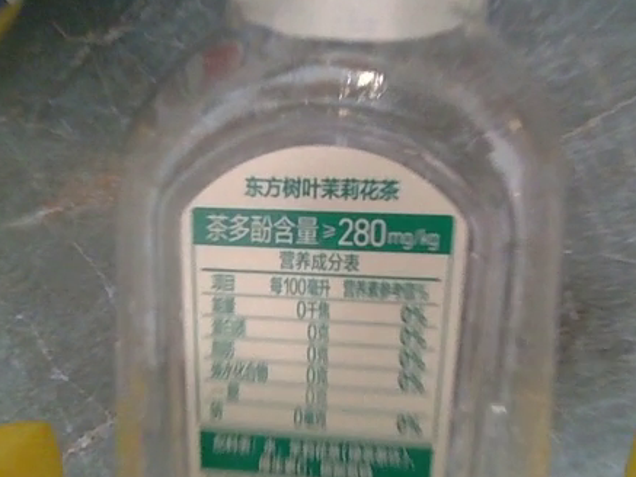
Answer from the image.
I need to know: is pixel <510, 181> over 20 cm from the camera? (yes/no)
no

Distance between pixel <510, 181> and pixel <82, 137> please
9.3 cm

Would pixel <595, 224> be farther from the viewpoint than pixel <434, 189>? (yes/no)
yes

